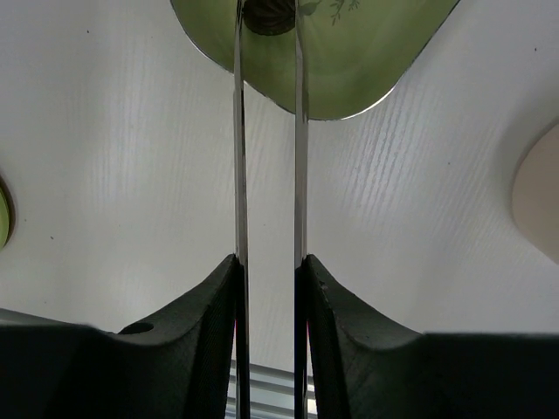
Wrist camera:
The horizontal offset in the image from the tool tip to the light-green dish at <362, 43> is 5.6 cm right.
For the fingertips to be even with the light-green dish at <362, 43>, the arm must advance 13.7 cm.
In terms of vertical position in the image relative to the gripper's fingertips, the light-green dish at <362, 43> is further up.
